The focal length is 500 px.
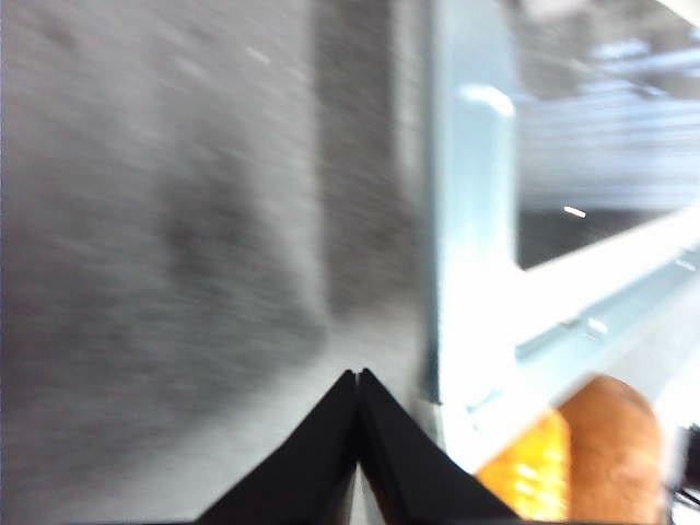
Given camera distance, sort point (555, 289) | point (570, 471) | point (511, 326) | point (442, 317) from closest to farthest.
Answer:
point (442, 317) < point (511, 326) < point (555, 289) < point (570, 471)

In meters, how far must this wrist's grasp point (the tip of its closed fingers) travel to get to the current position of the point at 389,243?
0.05

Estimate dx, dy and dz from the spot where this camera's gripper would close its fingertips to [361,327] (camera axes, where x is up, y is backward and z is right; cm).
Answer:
(1.1, -2.2, 0.0)

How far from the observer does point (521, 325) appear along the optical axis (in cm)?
13.3

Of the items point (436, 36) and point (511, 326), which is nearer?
point (436, 36)

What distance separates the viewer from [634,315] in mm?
185

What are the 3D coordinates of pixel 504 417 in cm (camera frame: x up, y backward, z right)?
(-3.8, -12.3, 3.6)

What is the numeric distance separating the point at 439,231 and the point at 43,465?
87 mm

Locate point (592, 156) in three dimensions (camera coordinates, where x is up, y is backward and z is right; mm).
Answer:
(54, -252, 118)

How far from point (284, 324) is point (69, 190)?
57 mm

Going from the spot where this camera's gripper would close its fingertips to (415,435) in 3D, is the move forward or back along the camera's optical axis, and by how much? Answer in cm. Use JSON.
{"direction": "back", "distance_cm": 3.7}

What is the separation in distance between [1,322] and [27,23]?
5.0 cm

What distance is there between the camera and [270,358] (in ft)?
0.41

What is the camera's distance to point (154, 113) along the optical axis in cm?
9.9

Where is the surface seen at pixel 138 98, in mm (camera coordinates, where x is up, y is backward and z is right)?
(32, -96, -42)

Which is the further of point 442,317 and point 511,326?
point 511,326

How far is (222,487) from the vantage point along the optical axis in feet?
0.39

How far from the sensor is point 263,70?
4.53 inches

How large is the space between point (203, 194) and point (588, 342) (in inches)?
4.90

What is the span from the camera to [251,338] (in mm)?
119

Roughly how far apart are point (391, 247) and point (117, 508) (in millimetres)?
95

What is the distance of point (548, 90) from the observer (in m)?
0.21

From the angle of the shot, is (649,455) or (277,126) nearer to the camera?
(277,126)

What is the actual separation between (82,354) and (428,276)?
0.07 meters

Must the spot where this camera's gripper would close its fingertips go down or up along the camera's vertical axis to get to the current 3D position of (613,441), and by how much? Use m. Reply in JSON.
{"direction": "down", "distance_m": 0.044}

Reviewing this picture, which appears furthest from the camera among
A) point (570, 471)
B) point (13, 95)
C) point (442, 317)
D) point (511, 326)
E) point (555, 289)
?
point (570, 471)

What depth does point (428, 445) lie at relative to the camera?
8.2cm
